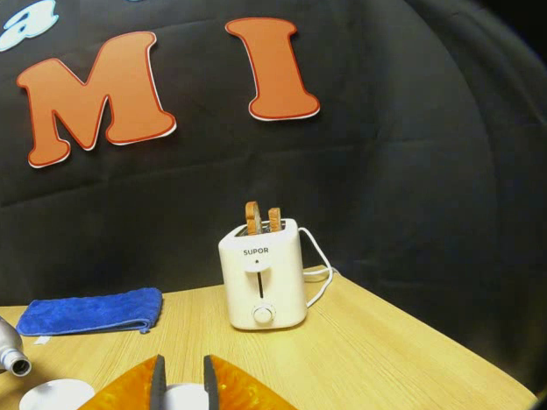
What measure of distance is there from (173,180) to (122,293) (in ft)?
0.98

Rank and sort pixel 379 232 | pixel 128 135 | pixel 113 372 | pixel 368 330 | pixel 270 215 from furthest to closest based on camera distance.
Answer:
1. pixel 379 232
2. pixel 128 135
3. pixel 270 215
4. pixel 368 330
5. pixel 113 372

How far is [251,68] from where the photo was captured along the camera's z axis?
50.6 cm

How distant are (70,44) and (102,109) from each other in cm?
23.2

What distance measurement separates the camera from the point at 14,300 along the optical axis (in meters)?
0.44

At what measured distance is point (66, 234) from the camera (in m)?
0.46

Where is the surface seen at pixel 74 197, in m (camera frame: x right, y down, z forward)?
(-0.392, -0.028, 0.456)

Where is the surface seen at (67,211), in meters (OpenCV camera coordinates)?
(-0.411, 0.005, 0.456)

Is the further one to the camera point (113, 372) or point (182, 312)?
point (182, 312)

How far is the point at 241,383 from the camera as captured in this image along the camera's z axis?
104 millimetres

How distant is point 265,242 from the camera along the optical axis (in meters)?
0.35

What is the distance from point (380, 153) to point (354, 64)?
23.2 cm

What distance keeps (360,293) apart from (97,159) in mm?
561

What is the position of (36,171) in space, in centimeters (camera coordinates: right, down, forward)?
(-47.8, -10.0, 42.5)

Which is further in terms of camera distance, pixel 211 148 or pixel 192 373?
pixel 211 148

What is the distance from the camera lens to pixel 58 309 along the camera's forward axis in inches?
15.44

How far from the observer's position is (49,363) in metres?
0.23

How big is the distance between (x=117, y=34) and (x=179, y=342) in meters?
0.69

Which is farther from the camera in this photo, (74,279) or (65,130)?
(74,279)

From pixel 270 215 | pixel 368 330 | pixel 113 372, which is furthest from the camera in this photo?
pixel 270 215

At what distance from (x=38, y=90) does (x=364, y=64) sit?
72.6cm

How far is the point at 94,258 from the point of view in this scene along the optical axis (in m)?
0.49

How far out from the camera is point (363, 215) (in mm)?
590
